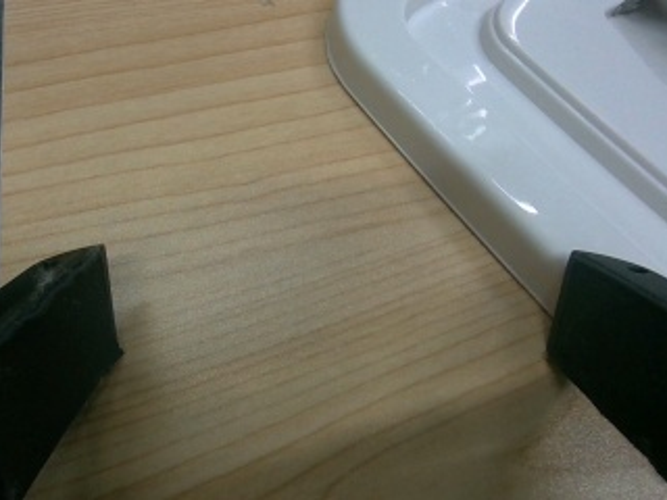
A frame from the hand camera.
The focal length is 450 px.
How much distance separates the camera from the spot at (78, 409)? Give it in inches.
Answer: About 3in.
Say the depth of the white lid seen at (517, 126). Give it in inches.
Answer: About 5in.
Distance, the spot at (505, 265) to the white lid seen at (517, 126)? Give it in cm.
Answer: About 4cm.
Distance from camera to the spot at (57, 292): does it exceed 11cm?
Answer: No.
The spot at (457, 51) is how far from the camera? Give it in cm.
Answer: About 13cm.
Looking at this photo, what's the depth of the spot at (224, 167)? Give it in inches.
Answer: About 5in.
